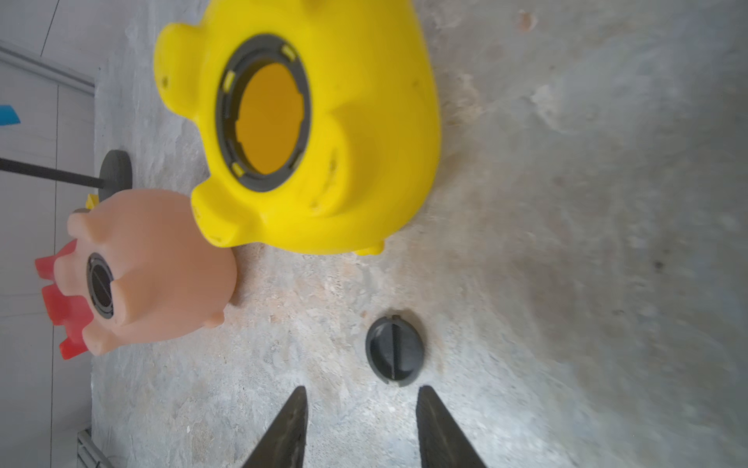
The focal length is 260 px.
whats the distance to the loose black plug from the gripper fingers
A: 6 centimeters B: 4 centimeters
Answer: A: 6 centimeters
